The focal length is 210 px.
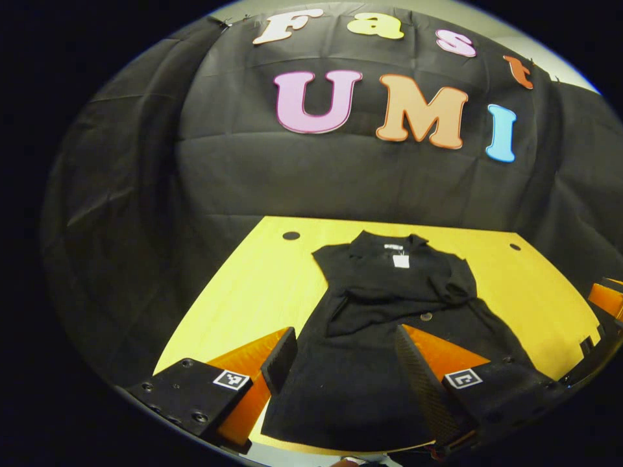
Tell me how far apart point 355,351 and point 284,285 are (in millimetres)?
203

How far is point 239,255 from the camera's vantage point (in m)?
0.50

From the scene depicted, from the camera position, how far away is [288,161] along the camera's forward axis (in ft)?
2.22

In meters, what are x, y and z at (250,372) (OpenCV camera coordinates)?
(-0.031, 0.069, 0.069)

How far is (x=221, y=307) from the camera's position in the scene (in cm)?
33.0

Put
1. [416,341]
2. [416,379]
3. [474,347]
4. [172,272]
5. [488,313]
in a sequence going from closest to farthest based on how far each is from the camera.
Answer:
[416,379] → [416,341] → [474,347] → [488,313] → [172,272]

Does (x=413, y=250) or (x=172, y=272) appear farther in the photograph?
(x=172, y=272)

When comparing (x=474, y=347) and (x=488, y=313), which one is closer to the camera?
(x=474, y=347)

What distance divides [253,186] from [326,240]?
379 millimetres

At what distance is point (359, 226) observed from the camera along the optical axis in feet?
2.20

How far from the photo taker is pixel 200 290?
76.7 centimetres

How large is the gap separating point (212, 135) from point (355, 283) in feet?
2.54

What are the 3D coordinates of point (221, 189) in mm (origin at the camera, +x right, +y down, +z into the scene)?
(-363, -194, 749)

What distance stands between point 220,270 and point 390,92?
778 mm

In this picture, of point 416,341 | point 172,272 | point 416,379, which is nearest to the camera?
point 416,379

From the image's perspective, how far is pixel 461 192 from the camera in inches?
24.61

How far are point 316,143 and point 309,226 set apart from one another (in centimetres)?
31.9

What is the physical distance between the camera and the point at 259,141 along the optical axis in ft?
2.13

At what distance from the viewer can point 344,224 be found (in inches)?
26.76

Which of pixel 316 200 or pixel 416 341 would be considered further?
pixel 316 200

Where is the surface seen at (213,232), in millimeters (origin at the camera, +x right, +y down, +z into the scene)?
(-430, -6, 830)

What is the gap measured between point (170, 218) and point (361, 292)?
29.77 inches

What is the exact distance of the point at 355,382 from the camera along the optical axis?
191 mm
